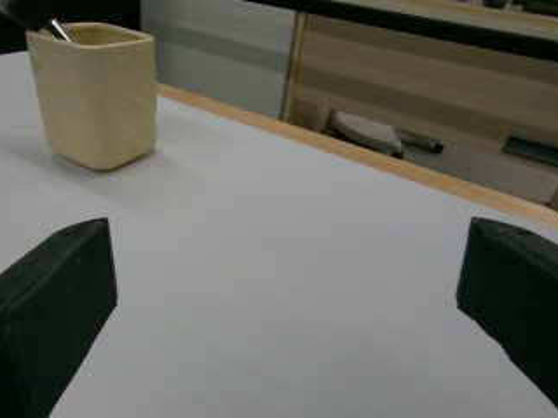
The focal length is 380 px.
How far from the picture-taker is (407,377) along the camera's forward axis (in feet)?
0.69

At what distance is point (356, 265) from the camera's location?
0.921ft

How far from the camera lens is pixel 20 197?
11.22 inches

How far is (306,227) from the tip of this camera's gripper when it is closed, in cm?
19.9

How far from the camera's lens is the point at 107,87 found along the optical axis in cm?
29.0

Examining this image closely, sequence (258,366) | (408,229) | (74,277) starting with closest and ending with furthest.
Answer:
(74,277)
(258,366)
(408,229)

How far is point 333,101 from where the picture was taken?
150.4 cm

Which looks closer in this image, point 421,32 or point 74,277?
point 74,277

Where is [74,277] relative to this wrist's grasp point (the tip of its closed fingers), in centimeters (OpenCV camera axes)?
(-4.1, 0.7, -4.2)

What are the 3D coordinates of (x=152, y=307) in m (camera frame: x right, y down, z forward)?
(-0.075, 0.058, 0.220)

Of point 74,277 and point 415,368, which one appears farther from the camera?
point 415,368

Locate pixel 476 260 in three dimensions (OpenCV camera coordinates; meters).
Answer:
(0.045, 0.012, 0.090)

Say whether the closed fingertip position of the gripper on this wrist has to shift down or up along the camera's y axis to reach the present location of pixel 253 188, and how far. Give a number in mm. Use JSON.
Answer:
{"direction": "up", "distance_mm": 25}

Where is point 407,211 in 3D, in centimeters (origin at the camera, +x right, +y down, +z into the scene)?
(11.7, 0.2, 35.5)

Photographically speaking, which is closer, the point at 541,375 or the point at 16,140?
the point at 541,375

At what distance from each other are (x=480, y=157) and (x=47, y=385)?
2.38 meters

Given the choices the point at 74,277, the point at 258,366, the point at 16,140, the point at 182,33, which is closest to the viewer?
the point at 74,277

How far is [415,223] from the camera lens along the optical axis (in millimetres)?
341

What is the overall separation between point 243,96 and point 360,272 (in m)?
1.46

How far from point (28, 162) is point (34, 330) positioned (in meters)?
0.33

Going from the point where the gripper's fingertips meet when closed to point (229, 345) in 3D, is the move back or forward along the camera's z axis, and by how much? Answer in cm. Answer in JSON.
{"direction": "forward", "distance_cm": 9.5}

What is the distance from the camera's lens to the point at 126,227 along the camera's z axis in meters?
0.28

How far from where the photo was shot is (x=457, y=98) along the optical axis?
1302 mm

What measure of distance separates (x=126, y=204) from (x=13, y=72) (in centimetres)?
38.9

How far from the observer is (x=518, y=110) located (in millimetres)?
1238

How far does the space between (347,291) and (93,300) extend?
0.664 feet

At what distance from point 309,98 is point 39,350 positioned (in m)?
1.56
